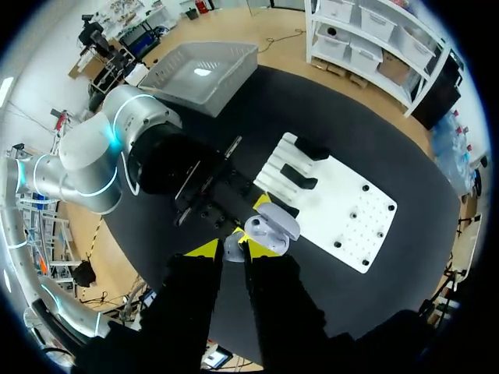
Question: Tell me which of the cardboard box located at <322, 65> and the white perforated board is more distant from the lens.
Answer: That would be the cardboard box.

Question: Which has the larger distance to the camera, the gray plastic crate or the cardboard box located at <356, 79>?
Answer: The cardboard box is more distant.

